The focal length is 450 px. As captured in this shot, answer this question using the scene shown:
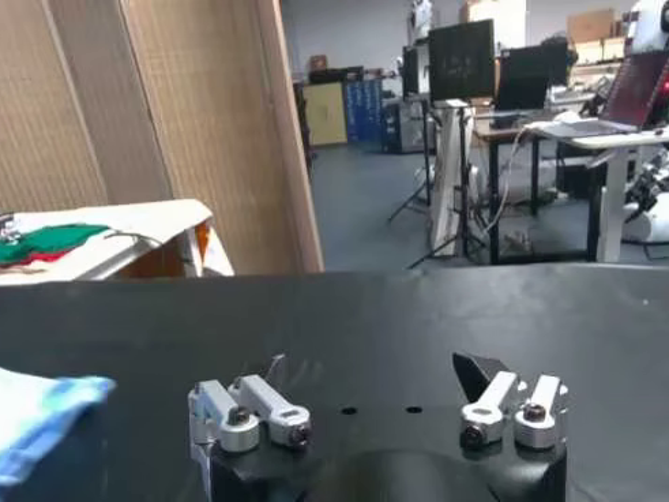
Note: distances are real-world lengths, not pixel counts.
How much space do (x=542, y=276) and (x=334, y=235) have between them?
9.228 feet

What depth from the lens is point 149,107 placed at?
1787 millimetres

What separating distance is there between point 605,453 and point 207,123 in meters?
1.854

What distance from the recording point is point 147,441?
1.292 ft

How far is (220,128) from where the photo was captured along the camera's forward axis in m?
1.902

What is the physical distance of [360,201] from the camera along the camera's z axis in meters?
4.141

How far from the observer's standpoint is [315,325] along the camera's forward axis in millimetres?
537

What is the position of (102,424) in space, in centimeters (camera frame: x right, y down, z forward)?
(-21.8, 16.3, 42.3)

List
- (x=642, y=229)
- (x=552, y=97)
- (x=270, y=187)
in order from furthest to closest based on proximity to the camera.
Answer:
1. (x=552, y=97)
2. (x=642, y=229)
3. (x=270, y=187)

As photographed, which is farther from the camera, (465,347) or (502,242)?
(502,242)

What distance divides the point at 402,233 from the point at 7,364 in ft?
9.169

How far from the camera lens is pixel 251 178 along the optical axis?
2010mm

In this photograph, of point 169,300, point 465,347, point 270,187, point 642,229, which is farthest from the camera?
point 642,229

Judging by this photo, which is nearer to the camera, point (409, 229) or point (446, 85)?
point (446, 85)

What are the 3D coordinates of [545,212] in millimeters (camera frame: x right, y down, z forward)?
(1536, -282, 3202)

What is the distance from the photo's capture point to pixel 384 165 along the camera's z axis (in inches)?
212.41

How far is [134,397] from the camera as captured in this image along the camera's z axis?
454 millimetres

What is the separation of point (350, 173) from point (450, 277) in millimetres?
4742

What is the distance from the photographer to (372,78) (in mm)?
6261

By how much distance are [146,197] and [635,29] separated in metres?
2.535

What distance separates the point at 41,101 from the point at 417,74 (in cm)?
206.5

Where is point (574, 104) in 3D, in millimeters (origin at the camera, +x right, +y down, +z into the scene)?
(1552, -947, 2845)

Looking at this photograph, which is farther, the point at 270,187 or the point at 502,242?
the point at 502,242
